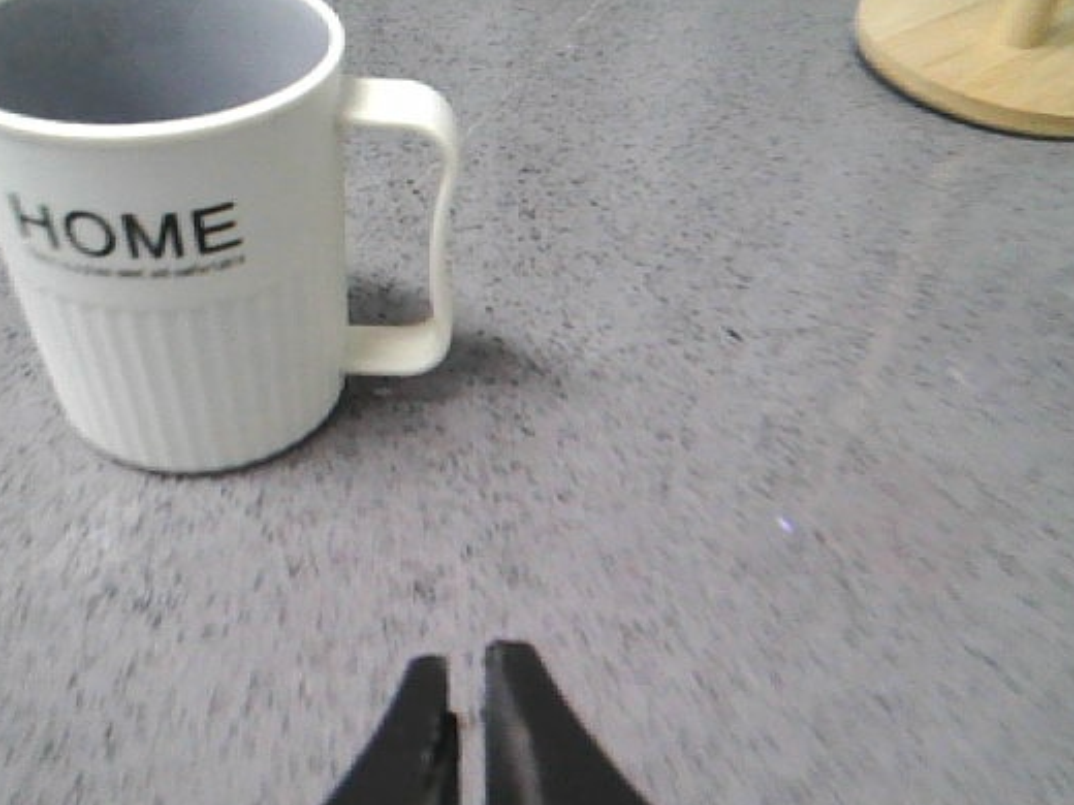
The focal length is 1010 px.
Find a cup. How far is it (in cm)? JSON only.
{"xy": [100, 155], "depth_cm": 17.1}
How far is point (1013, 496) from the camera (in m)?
0.262
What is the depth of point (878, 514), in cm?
25.5
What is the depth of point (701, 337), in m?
0.301
